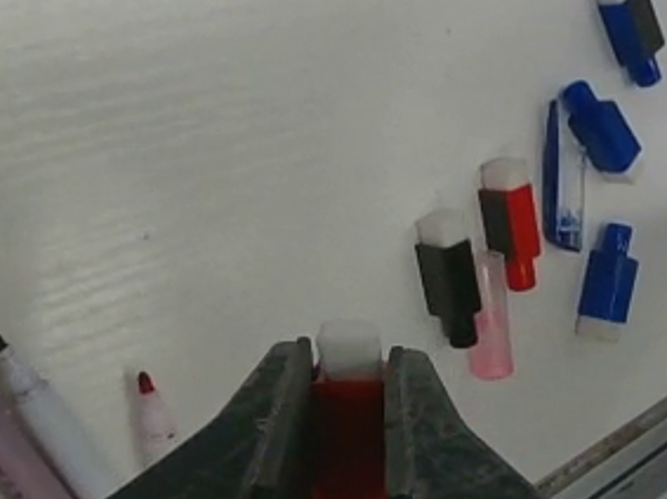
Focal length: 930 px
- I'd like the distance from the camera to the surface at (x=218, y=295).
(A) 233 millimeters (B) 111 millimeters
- A
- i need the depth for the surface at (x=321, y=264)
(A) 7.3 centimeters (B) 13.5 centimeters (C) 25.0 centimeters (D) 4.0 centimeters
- C
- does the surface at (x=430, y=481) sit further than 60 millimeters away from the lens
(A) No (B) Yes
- B
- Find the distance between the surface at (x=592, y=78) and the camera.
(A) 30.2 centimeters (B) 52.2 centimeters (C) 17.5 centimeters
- A
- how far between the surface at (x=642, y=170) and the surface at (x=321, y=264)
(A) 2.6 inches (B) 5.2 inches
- B
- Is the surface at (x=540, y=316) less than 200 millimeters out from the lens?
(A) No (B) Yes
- A
